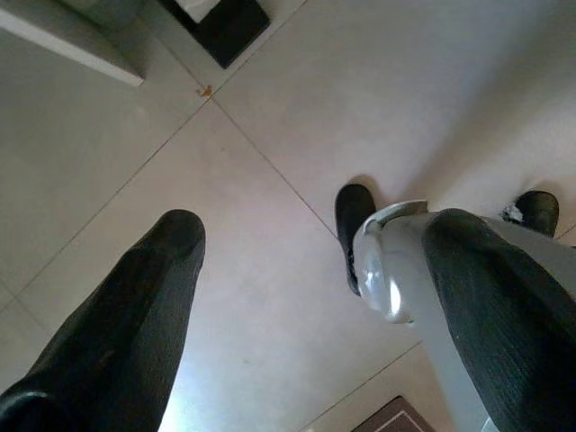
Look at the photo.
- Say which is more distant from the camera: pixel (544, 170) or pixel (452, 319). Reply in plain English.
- pixel (544, 170)
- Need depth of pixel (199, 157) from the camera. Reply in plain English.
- Somewhere near 62.5 centimetres.
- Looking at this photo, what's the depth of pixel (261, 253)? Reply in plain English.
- Approximately 64.5 centimetres.
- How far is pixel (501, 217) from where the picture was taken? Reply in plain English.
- Maybe 59.8 centimetres.
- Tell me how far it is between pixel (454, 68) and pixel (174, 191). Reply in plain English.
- About 50.4 centimetres.
